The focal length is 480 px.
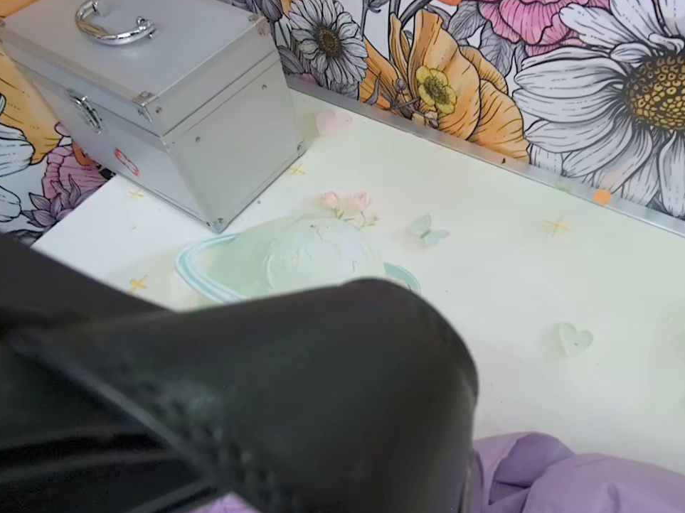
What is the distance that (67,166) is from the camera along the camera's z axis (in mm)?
701

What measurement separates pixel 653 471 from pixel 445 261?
276 mm

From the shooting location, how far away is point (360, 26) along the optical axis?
0.628m

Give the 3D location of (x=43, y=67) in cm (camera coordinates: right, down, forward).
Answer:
(-28.7, -17.2, 56.2)

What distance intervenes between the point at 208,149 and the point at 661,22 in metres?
0.448

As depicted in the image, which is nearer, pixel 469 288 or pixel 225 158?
pixel 469 288

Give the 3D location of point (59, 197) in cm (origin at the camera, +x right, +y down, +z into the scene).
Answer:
(-35.0, -6.6, 70.8)

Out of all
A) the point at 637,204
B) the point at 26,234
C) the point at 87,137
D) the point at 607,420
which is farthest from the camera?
the point at 26,234

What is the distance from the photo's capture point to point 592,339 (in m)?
0.426

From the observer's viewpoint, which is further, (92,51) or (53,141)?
(53,141)

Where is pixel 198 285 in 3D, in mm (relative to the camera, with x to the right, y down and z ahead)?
(-146, 32, 553)

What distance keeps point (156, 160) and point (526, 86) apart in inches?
15.80

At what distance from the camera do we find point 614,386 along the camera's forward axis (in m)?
0.397

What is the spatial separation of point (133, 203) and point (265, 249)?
0.612 ft

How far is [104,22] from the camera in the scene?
555 millimetres

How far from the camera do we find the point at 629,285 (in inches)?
17.73

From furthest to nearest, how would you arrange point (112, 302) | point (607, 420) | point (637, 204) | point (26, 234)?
1. point (26, 234)
2. point (637, 204)
3. point (607, 420)
4. point (112, 302)

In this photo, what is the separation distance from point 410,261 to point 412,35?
258 millimetres

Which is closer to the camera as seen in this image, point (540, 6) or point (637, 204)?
point (540, 6)

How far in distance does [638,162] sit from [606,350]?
0.215m

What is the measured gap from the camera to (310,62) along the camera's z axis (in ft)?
2.410

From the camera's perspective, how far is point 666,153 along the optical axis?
464mm

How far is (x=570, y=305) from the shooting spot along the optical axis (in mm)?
452
